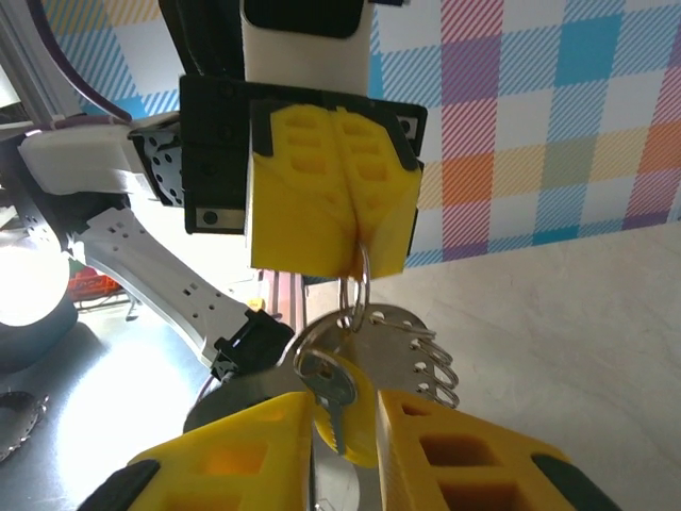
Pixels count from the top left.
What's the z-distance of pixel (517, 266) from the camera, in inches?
27.1in.

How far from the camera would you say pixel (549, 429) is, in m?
0.451m.

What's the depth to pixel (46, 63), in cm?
55.9cm.

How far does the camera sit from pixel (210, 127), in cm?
15.7cm.

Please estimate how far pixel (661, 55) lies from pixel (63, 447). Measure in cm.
99.9cm.

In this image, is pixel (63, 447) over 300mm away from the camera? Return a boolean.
True

